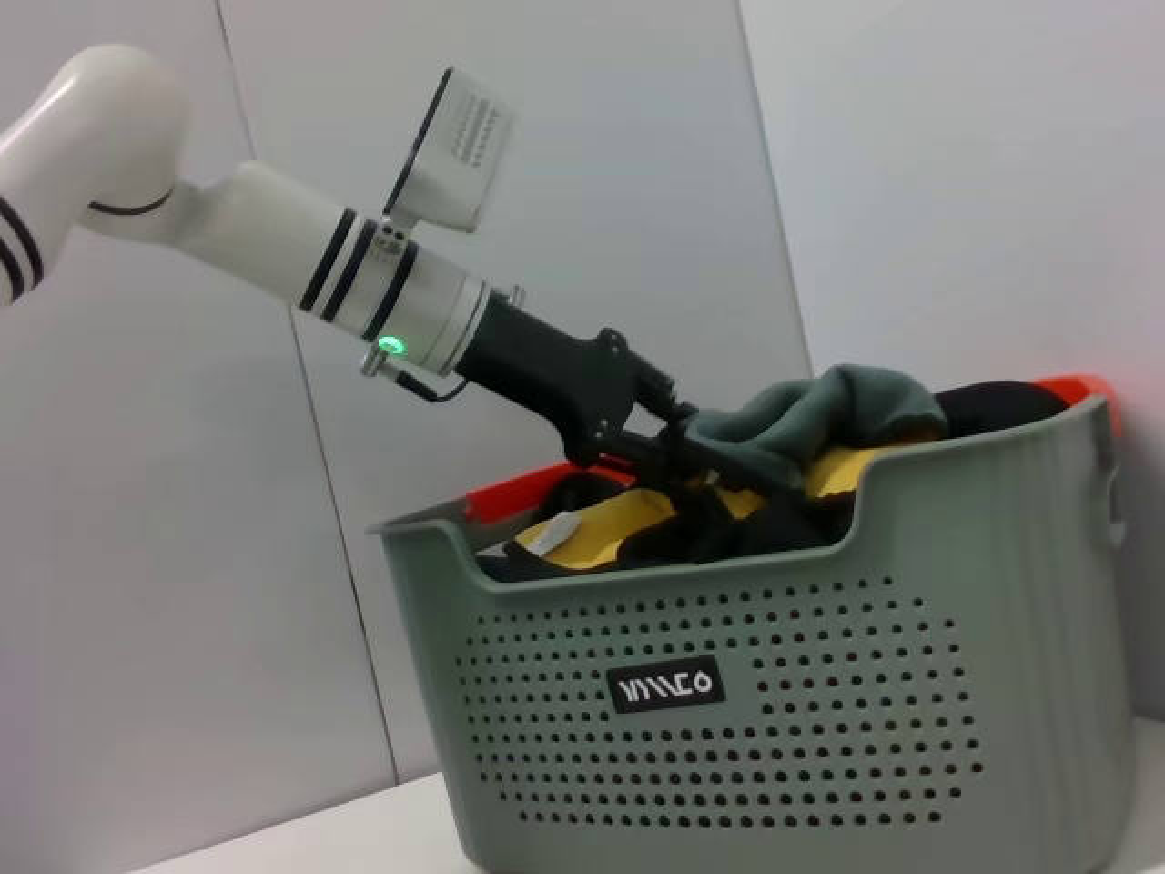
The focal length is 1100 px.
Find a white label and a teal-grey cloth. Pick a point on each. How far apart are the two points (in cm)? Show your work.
White label: at (556, 532), depth ≈ 59.4 cm
Teal-grey cloth: at (860, 408), depth ≈ 53.7 cm
Offset in the image plane ≈ 16.4 cm
Depth offset = 59.4 - 53.7 = 5.7 cm
Distance = √(offset in the image plane² + depth offset²) = √(16.4² + 5.7²) = 17.4 cm
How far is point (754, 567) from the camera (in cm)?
46.7
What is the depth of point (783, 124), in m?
0.835
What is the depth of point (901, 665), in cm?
45.4
